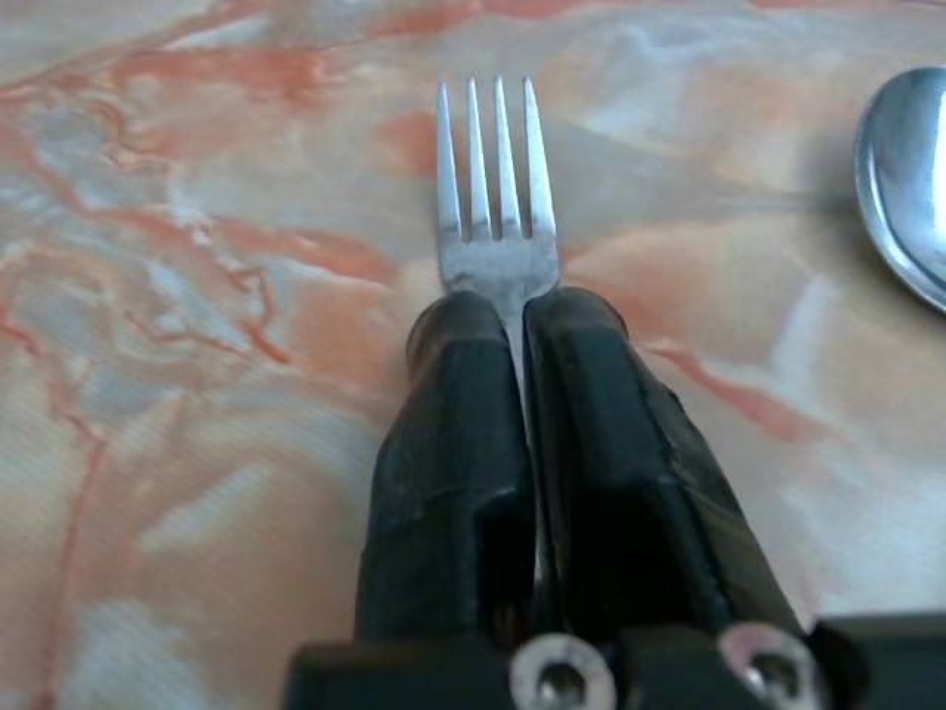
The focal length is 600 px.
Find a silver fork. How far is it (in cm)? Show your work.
Location: (507, 265)
Opposite edges: (439, 260), (557, 257)
Span in pixels = sqrt((557 - 439)^2 + (260 - 257)^2) = 118 px
Physical span ≈ 2.5 cm
Depth = focal length * physical span / span in pixels = 600 * 2.5 / 118 = 12.7 cm
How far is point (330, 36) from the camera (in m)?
0.185
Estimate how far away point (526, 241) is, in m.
0.127
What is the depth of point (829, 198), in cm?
12.6
